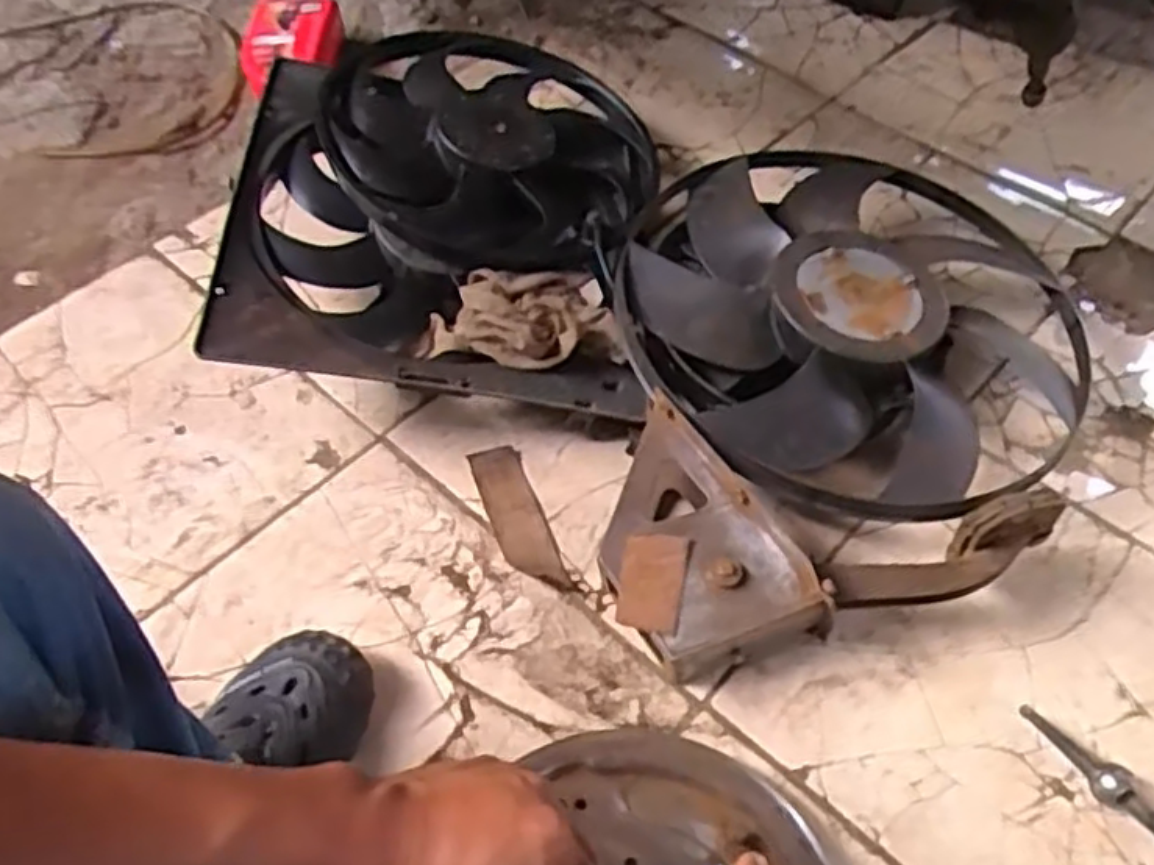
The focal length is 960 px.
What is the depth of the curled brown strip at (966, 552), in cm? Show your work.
Edges: (831, 595), (1068, 505)
Actual span ≈ 21.2 cm
Span in pixels = √((1068 - 831)² + (595 - 505)²) = 254 px
Depth = focal length × actual span / span in pixels = 960 × 21.2 / 254 = 80.1 cm
